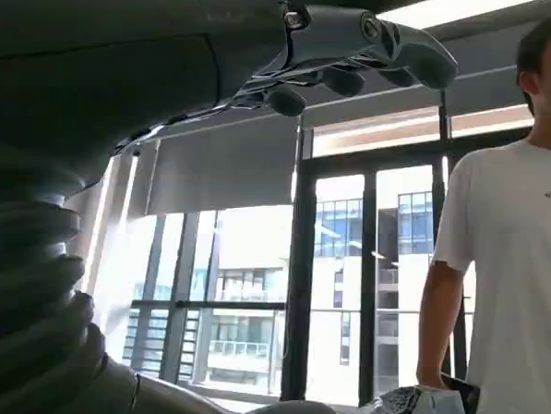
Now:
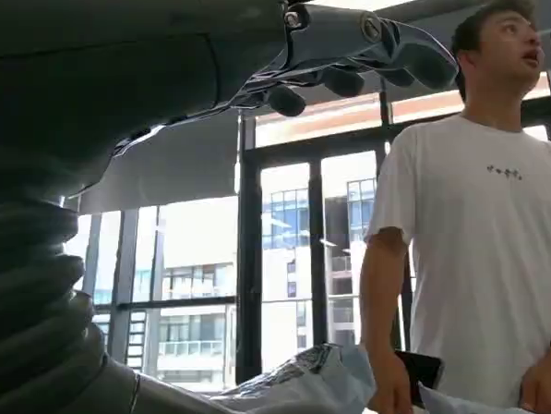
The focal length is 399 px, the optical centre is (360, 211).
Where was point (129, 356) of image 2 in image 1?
[183, 351]
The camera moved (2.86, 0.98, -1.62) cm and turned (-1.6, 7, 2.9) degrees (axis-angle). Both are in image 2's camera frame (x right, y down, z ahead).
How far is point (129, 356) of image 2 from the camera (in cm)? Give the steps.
Match in image 1: (183, 351)
Lens distortion: small
With the camera's turn undone = (183, 351) rotated by (1.6, -7, -2.9) degrees = (131, 358)
Shift in x = 131 - 129 = 2 px, too small to triangulate
Depth ~ 263.6 cm
